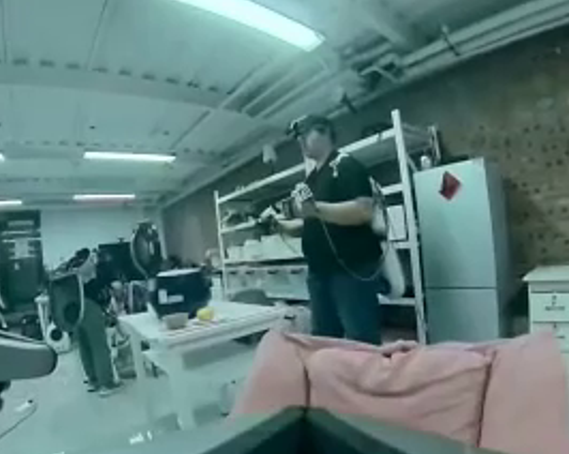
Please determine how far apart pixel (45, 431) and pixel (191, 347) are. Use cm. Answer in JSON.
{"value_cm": 169.7}
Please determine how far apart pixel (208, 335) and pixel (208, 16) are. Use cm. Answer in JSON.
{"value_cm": 232.4}
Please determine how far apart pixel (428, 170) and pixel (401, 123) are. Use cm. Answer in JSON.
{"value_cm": 42.0}
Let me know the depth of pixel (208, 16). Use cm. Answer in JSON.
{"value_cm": 226.2}
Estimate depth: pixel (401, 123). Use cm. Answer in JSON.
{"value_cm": 223.7}
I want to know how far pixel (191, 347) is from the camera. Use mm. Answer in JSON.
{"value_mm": 1208}
